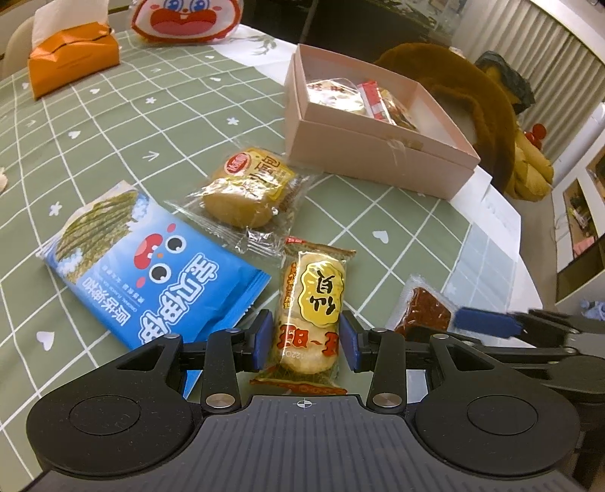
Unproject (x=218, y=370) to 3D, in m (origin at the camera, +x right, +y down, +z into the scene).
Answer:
(-0.024, 0.035, 0.074)

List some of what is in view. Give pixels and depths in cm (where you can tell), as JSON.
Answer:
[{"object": "wrapped yellow cake", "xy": [246, 187], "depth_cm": 17.9}, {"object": "red-and-white cartoon cushion", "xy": [185, 16]}, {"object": "orange tissue box", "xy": [72, 61]}, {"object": "blue seaweed snack bag", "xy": [151, 273], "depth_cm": 14.6}, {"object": "yellow rice cracker pack", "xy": [311, 302], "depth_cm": 15.0}, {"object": "brown plush toy", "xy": [472, 94], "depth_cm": 54.9}]

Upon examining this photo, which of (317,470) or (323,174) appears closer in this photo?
(317,470)

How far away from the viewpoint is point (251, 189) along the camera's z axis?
179mm

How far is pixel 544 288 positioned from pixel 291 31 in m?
2.840

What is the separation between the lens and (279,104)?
316 millimetres

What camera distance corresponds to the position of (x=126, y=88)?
0.271 metres

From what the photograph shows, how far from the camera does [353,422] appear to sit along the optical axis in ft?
0.175

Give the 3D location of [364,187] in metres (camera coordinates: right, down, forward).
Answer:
(0.059, -0.060, 0.263)

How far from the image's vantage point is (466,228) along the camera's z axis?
0.282 metres

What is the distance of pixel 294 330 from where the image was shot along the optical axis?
5.56 inches

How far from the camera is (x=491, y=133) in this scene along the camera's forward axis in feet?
1.728

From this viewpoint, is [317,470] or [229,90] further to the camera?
[229,90]

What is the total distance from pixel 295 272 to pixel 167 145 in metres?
0.179

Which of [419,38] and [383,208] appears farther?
[419,38]

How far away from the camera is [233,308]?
157mm

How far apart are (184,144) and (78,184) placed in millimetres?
107

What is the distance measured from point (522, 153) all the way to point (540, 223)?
4.488 ft
